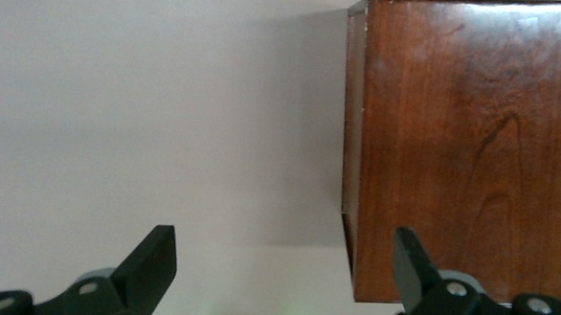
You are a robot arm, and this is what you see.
### how far is the box at pixel (477,149) off the gripper centerline, left or right?
Best guess: 190 millimeters to the right.

### From where this photo was taken, how far away is the box at pixel (477,149)?
Depth: 393 millimeters.

